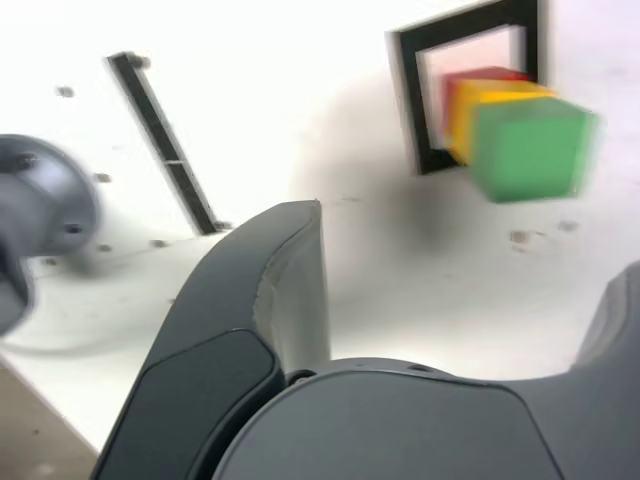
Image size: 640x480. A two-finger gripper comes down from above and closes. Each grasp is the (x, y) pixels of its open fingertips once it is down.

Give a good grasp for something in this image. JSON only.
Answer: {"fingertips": [[467, 200], [577, 78]]}

